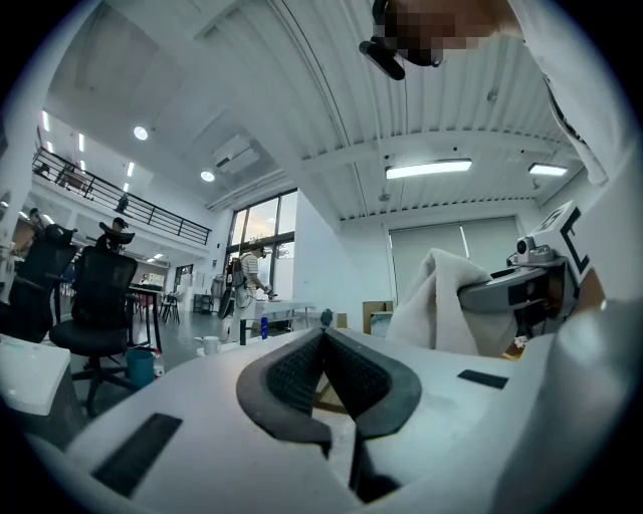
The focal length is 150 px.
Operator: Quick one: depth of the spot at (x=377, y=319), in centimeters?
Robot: ~268.5 cm
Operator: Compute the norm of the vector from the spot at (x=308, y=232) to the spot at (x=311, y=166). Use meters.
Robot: ~2.533 m
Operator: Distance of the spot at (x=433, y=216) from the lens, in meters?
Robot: ~3.349 m
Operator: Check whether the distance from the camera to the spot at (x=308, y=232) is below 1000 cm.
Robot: Yes
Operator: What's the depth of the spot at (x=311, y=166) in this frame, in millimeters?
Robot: ~2078 mm
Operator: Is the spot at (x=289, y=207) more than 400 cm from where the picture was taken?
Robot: Yes
